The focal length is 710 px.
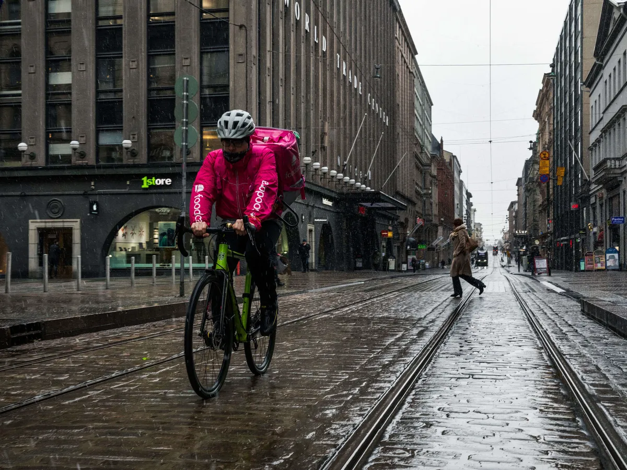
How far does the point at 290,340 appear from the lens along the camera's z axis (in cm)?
808

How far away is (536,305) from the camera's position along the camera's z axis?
47.1ft

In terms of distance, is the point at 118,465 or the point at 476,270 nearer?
the point at 118,465

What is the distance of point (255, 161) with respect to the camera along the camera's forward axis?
5062 mm

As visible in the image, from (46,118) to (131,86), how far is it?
4038mm

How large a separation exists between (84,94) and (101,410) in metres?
28.2

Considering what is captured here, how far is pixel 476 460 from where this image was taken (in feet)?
11.3

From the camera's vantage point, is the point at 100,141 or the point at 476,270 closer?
the point at 100,141

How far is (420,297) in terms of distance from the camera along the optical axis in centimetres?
1645

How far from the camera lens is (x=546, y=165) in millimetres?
51688

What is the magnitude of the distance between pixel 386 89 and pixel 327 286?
46529mm

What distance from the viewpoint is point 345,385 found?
5367 millimetres

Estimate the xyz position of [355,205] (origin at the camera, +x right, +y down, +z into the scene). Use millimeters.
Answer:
(2707, -1907, 46219)

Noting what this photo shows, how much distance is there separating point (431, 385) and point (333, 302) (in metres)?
9.14

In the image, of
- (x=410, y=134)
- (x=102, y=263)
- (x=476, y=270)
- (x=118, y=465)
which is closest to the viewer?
(x=118, y=465)

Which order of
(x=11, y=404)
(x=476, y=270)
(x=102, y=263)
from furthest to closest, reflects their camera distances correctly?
(x=476, y=270), (x=102, y=263), (x=11, y=404)

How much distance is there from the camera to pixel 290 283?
23.7 m

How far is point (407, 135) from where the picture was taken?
76625 mm

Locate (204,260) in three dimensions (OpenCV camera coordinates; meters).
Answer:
(-4.46, 1.02, 28.92)

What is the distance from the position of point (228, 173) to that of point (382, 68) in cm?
5934

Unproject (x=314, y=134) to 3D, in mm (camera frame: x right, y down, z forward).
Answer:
(72, -5576, 39219)

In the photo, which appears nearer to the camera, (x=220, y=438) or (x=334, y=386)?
(x=220, y=438)

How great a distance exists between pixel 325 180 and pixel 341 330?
32.3 metres
